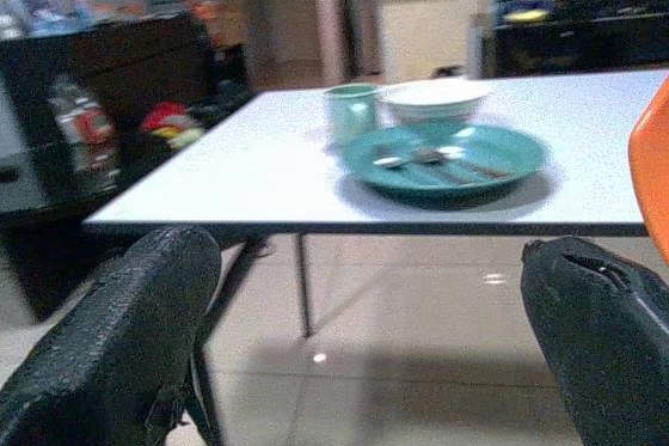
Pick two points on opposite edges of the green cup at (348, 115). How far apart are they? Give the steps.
True size ≈ 6.9 cm
Endpoints: (327, 115), (375, 115)
Apparent size = 375 − 327 = 48 px
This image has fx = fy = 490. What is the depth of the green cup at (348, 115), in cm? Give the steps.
Distance = focal length × true size / apparent size = 490 × 6.9 / 48 = 70.4 cm
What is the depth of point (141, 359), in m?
0.066
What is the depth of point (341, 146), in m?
0.720
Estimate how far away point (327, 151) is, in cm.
72.2
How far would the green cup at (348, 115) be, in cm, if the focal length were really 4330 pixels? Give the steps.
Distance = focal length × true size / apparent size = 4330 × 6.9 / 48 = 622.4 cm
